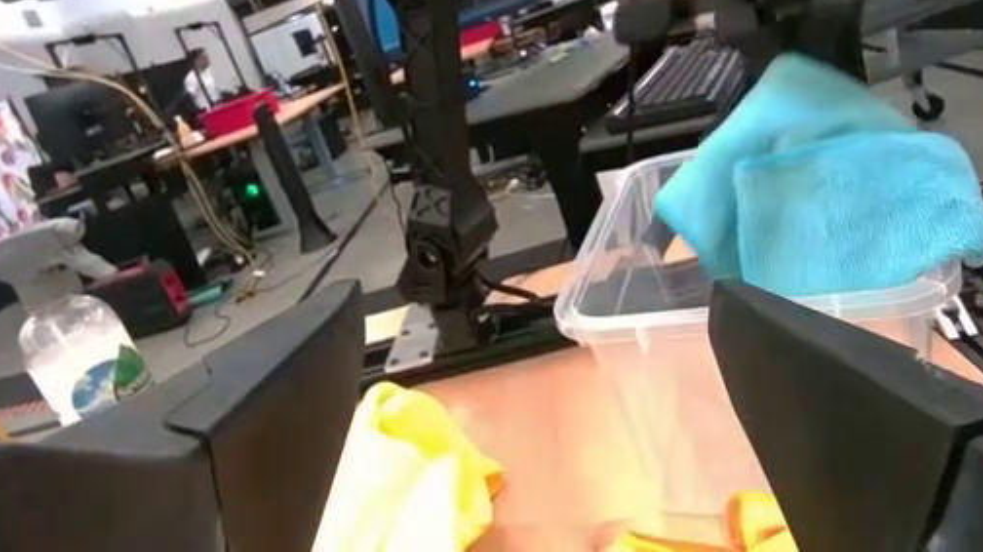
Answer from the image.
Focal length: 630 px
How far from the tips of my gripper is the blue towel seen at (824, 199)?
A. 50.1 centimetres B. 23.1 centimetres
B.
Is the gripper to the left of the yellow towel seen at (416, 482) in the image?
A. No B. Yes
A.
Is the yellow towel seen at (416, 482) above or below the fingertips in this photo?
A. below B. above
A.
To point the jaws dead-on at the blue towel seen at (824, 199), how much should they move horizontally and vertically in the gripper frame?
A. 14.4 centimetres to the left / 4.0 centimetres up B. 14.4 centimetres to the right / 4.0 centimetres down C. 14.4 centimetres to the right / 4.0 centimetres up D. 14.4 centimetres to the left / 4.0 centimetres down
B.
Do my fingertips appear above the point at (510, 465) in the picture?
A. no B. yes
B.
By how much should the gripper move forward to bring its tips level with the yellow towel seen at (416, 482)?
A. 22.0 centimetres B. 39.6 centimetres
A.
